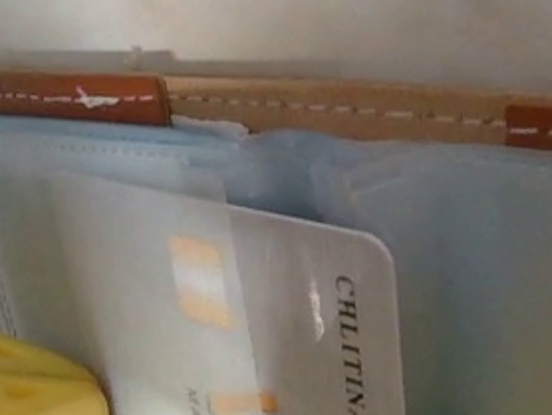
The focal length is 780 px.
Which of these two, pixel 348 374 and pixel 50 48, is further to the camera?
pixel 50 48

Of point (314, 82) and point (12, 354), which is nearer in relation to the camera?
point (314, 82)

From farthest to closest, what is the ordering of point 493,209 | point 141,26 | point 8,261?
point 8,261 > point 141,26 > point 493,209

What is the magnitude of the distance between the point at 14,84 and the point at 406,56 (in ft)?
0.194

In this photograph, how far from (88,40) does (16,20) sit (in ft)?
0.046

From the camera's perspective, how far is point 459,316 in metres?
0.083

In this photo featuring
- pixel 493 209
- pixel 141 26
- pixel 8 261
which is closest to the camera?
pixel 493 209

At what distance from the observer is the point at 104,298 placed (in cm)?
11.0

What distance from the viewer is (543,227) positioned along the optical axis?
0.075 m

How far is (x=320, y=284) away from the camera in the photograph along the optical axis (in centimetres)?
8.4

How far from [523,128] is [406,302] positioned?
22 mm

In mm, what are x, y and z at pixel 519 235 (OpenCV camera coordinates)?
(24, 3, 76)

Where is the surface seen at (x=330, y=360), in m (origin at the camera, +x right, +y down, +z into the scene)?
(0.006, 0.017, 0.087)

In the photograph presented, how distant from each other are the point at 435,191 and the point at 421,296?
12 millimetres

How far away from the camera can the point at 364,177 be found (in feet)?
0.262

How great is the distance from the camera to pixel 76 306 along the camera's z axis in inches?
4.53

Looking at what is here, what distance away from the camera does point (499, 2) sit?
0.072m

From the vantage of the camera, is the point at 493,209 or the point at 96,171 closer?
the point at 493,209

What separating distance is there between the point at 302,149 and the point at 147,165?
0.021 meters

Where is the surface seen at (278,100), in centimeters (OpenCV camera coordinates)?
(0.0, -1.2, 8.9)

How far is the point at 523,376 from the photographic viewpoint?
82 millimetres

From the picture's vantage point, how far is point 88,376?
0.385 feet
